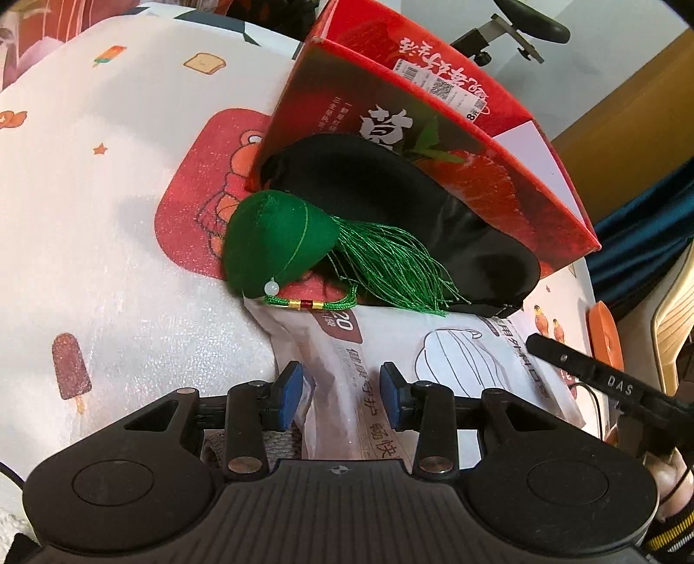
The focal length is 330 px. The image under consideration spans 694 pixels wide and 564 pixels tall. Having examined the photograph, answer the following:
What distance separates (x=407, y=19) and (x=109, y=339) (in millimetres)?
393

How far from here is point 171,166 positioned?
0.199 meters

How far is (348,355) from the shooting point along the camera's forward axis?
6.14 inches

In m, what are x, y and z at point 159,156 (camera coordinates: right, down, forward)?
(-0.134, -0.100, 0.197)

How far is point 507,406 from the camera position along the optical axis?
0.262ft

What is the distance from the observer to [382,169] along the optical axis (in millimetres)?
177

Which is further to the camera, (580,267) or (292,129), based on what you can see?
(580,267)

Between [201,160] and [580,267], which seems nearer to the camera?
[201,160]

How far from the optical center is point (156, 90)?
216mm

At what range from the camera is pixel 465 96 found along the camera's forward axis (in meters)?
0.328

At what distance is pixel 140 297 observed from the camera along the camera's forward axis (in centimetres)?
16.0

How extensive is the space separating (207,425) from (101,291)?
12.2 centimetres

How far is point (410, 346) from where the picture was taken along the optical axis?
179mm

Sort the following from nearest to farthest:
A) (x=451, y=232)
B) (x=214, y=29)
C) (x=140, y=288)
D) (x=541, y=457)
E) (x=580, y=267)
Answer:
(x=541, y=457) → (x=140, y=288) → (x=451, y=232) → (x=214, y=29) → (x=580, y=267)

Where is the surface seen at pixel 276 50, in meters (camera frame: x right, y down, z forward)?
(-0.085, -0.316, 0.331)

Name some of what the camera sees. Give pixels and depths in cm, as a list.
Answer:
- red box [434,109]: 15.2 cm

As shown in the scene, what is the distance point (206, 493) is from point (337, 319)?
13.4 centimetres

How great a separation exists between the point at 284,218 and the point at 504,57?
49.23 inches
